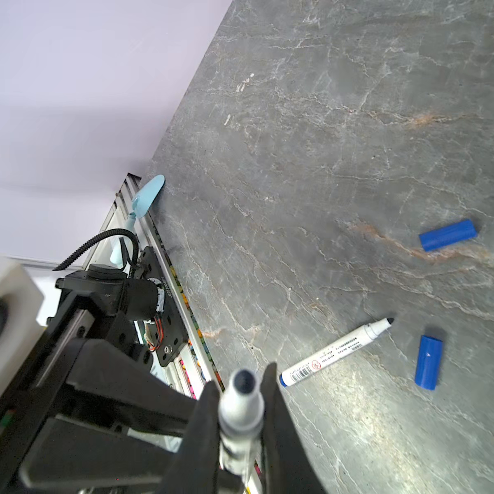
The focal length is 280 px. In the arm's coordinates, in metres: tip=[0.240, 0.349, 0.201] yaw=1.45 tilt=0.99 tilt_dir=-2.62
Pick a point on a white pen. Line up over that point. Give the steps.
White pen: at (364, 335)
Where the gripper would land: (389, 350)
Gap right in the picture ~ -0.015 m
Gap up in the picture ~ 0.011 m
Picture right, in the arm's axes = (cos(yaw), sin(yaw)) = (cos(1.45), sin(1.45)) = (0.121, 0.993)
Picture up, in the arm's axes = (-sin(yaw), cos(yaw)) = (-0.993, 0.121)
Move = gap right * picture right + gap up * picture up = -0.015 * (0.121, 0.993) + 0.011 * (-0.993, 0.121) = (-0.013, -0.014) m
Target = tip + move = (0.240, 0.349) + (-0.013, -0.014) = (0.227, 0.335) m
Length of the move = sqrt((-0.013)**2 + (-0.014)**2) = 0.019 m
Lined up to begin with (within 0.02 m)? 0.019 < 0.02, so yes
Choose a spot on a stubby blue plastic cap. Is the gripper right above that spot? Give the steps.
Stubby blue plastic cap: at (457, 232)
Where the gripper would land: (389, 350)
Gap right in the picture ~ 0.060 m
Gap up in the picture ~ 0.081 m
Picture right, in the arm's axes = (cos(yaw), sin(yaw)) = (cos(1.45), sin(1.45)) = (0.121, 0.993)
Picture up, in the arm's axes = (-sin(yaw), cos(yaw)) = (-0.993, 0.121)
Move = gap right * picture right + gap up * picture up = 0.060 * (0.121, 0.993) + 0.081 * (-0.993, 0.121) = (-0.073, 0.069) m
Target = tip + move = (0.240, 0.349) + (-0.073, 0.069) = (0.167, 0.418) m
Length of the move = sqrt((-0.073)**2 + 0.069**2) = 0.100 m
Lined up (within 0.02 m)? 0.100 >= 0.02, so no
